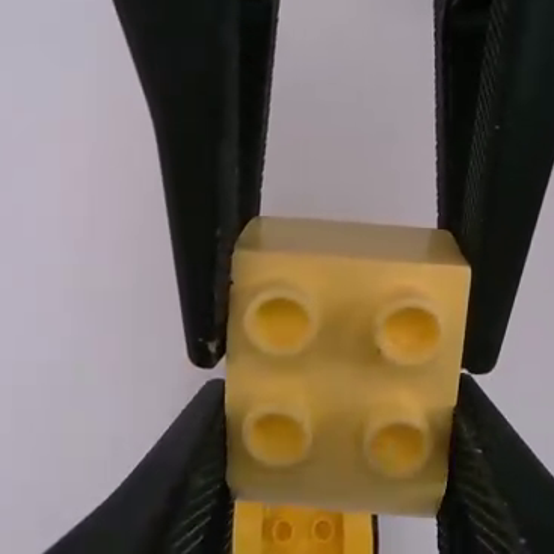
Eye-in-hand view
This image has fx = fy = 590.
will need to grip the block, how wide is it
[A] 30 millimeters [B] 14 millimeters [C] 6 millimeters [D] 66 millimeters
A
